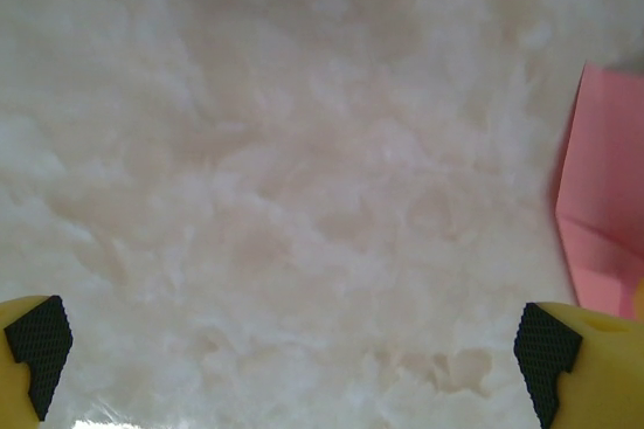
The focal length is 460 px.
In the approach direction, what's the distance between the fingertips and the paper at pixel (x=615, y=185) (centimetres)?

I'd say 18.4 centimetres.

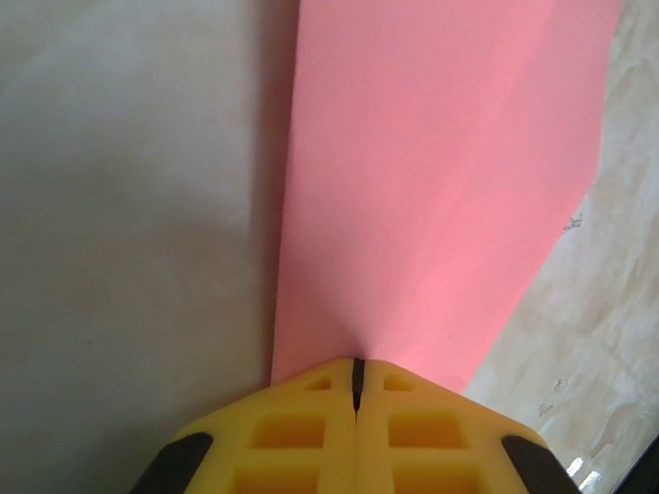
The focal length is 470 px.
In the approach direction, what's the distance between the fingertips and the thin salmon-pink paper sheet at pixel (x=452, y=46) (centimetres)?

I'd say 2.0 centimetres.

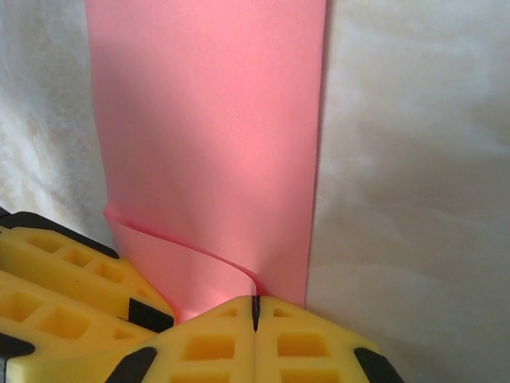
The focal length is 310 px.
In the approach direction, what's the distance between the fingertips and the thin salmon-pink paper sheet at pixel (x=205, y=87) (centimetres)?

I'd say 2.4 centimetres.

